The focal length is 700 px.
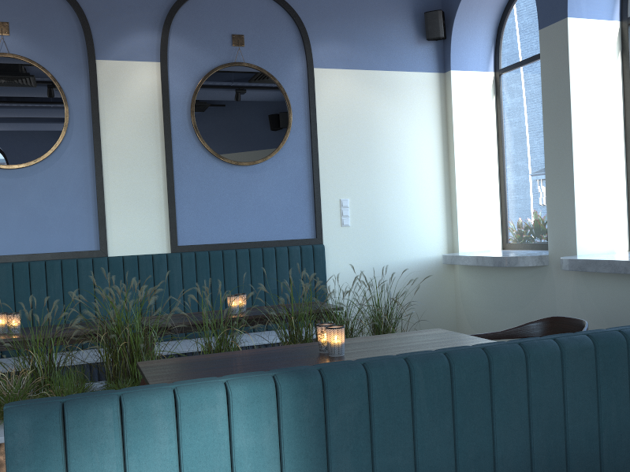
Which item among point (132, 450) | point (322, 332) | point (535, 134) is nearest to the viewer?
point (132, 450)

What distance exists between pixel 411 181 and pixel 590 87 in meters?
1.89

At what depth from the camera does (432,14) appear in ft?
20.7

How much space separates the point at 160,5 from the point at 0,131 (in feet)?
5.19

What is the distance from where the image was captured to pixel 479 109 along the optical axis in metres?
6.52

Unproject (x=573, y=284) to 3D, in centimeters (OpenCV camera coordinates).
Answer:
(186, 35, 495)

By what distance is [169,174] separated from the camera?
5.66 metres

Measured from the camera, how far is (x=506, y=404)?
173cm

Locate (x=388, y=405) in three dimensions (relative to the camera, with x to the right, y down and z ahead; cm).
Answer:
(17, 40, 162)

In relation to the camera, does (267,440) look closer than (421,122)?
Yes

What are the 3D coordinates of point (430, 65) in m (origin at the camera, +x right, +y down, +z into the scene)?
(1.07, -1.58, 6.47)

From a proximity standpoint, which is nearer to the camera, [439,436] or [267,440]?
[267,440]

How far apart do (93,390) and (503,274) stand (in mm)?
3466

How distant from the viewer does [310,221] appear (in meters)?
6.07

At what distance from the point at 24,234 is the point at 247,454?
4349 mm

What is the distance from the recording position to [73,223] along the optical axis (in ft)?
17.8

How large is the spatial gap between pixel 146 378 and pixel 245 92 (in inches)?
146

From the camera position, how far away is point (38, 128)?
5355 mm

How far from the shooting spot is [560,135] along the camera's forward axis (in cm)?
502

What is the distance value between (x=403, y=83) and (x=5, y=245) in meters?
3.61

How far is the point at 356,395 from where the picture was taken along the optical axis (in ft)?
5.24

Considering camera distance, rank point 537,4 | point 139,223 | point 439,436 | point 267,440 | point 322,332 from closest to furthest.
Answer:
point 267,440 → point 439,436 → point 322,332 → point 537,4 → point 139,223

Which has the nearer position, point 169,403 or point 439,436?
point 169,403
